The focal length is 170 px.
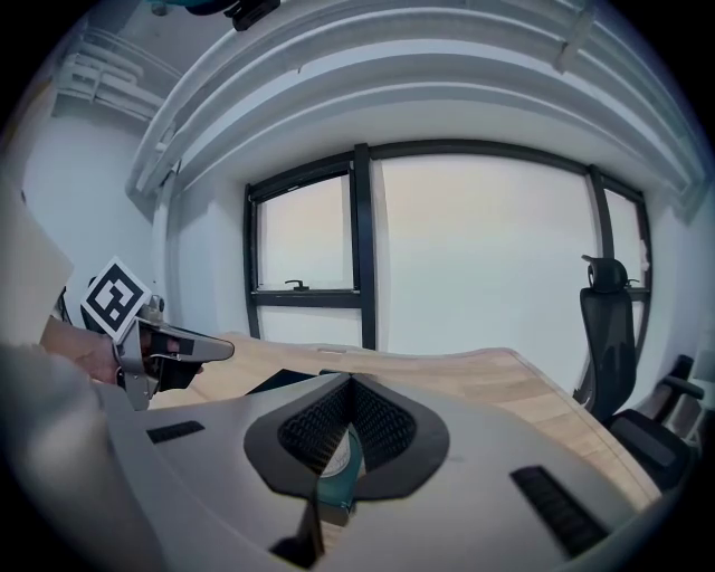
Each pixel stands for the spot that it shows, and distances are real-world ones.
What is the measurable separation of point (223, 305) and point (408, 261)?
3.765 feet

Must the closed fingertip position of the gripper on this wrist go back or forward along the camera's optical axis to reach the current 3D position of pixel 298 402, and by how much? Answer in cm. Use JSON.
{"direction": "back", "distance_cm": 3.7}

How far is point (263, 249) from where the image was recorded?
109.8 cm

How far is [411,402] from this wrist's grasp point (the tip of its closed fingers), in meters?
0.05

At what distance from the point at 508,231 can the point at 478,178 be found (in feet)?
1.10

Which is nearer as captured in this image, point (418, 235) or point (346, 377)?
point (346, 377)

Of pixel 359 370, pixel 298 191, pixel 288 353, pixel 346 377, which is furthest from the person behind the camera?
pixel 298 191

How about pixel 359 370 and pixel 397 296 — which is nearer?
pixel 359 370

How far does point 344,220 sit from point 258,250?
26.17 inches

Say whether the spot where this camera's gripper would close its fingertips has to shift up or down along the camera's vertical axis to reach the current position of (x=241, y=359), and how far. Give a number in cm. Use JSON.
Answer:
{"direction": "down", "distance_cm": 20.0}

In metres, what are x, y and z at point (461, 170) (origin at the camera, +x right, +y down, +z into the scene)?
(0.577, -0.652, 0.728)

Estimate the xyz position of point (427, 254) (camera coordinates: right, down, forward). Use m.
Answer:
(0.366, -0.180, 0.830)

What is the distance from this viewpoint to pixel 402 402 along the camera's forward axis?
7.0 centimetres

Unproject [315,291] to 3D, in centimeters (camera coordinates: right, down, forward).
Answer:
(-24.4, 1.3, 98.2)

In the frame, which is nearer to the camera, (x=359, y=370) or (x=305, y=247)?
(x=359, y=370)

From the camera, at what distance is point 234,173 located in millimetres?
853

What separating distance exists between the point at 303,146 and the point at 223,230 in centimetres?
71.1

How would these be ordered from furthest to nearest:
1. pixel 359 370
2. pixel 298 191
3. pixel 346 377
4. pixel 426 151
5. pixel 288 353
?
pixel 298 191
pixel 426 151
pixel 288 353
pixel 359 370
pixel 346 377

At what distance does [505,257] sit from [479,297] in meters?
0.26

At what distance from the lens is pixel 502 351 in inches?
17.99

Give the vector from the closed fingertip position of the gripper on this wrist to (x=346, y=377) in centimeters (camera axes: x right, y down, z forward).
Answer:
(0.1, 0.3, -0.7)

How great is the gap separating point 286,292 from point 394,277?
0.68 metres

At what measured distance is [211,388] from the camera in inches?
12.91

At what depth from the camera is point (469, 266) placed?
30.47 inches

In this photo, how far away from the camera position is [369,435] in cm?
8.2

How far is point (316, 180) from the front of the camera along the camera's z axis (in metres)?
0.90

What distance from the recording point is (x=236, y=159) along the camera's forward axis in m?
0.74
